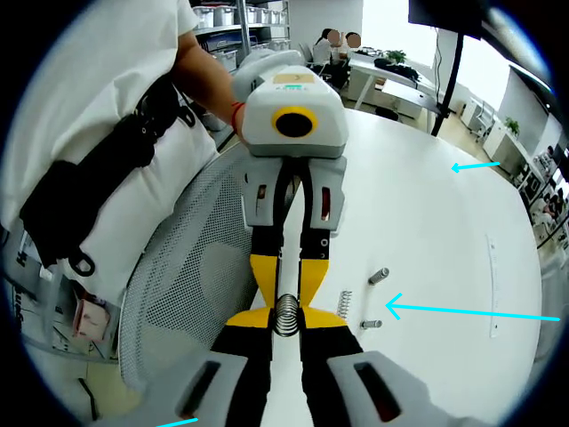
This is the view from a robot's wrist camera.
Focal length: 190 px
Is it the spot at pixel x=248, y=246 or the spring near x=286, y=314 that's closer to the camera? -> The spring near x=286, y=314
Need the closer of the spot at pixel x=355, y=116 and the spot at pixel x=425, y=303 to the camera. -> The spot at pixel x=425, y=303
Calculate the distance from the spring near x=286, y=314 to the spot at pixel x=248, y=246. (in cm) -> 23.5 cm
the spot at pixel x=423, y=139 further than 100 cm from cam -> No
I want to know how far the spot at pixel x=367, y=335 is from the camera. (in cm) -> 24.0 cm
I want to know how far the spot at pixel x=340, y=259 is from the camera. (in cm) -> 31.4 cm
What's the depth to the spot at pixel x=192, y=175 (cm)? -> 23.3 cm
